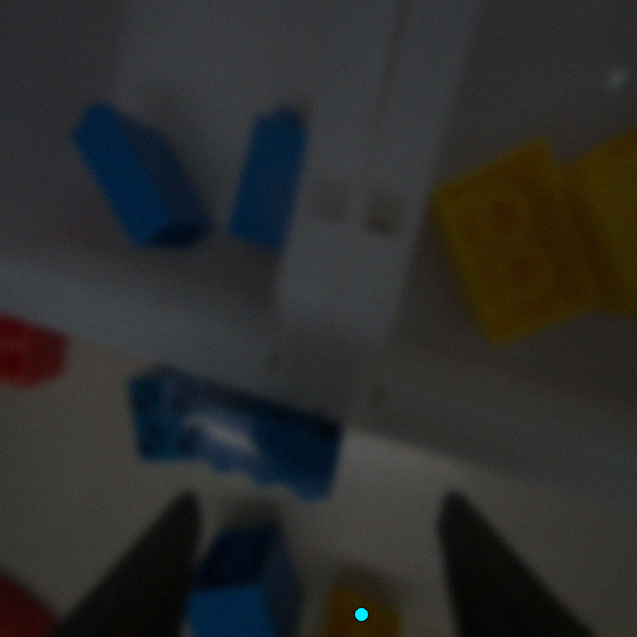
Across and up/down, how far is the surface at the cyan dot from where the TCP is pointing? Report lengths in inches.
Adjust 0.7 inches to the right and 3.3 inches down.

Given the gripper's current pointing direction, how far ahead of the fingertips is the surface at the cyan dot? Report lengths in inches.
0.7 inches in the pointing direction.

